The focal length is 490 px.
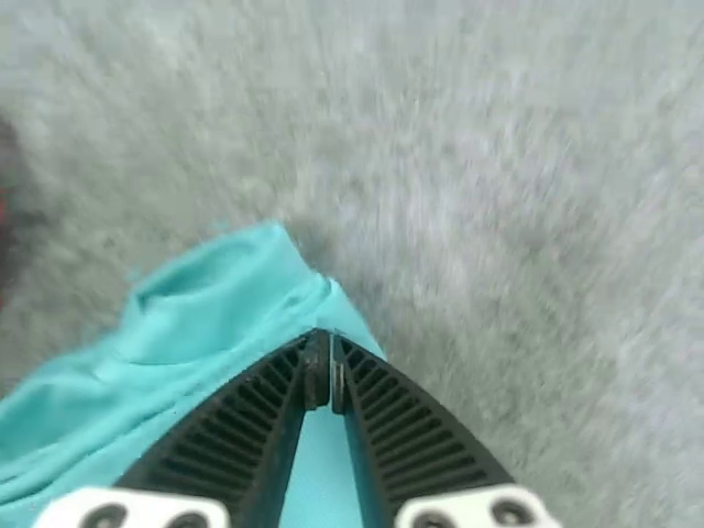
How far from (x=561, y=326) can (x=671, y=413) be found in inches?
2.44

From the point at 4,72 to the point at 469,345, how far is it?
163 mm

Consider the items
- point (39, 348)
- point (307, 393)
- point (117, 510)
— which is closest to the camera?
point (117, 510)

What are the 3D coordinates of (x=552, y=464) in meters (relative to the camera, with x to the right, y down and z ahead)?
(0.071, 0.075, 0.186)

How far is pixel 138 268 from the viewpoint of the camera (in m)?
0.149

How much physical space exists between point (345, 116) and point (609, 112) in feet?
0.310

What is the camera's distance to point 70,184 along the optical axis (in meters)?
0.143

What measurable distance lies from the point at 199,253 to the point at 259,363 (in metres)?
0.041

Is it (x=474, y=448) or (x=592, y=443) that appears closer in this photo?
(x=474, y=448)

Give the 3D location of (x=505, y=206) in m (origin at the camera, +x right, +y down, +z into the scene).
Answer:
(0.049, -0.020, 0.172)

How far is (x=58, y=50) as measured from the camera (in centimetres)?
13.9

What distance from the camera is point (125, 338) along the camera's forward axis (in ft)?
0.453

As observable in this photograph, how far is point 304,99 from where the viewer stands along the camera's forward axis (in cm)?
15.4

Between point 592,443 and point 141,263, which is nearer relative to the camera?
point 141,263

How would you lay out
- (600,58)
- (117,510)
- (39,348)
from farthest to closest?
(600,58) > (39,348) > (117,510)

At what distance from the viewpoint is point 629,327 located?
0.187 metres

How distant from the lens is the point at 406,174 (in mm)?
163

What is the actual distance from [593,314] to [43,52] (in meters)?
0.195

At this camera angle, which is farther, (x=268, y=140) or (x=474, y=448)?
(x=268, y=140)

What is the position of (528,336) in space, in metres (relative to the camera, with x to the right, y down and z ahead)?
(0.060, 0.026, 0.178)

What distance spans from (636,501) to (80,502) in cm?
20.2

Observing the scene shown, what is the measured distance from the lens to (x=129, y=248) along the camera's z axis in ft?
0.485

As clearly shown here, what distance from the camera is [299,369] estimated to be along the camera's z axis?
0.117 m
